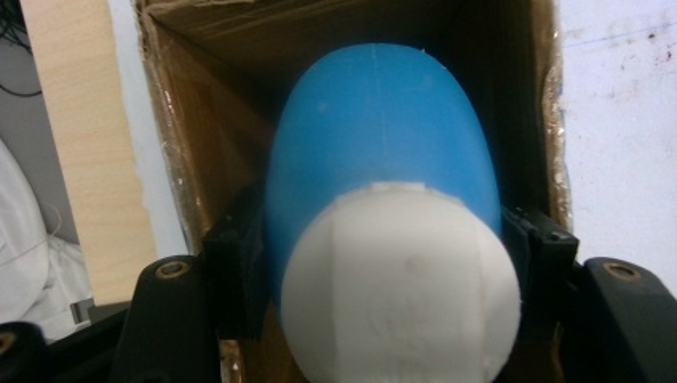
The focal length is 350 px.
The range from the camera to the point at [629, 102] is 22.8 cm.
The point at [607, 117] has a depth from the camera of 23.0 cm.
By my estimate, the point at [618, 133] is 23.1 cm from the camera.
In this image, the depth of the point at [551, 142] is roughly 8.5 cm.
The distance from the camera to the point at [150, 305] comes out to 6.2 cm.
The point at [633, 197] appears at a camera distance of 23.4 cm.
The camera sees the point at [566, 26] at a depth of 22.7 cm.
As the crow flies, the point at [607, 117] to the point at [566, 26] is 6.7 cm.
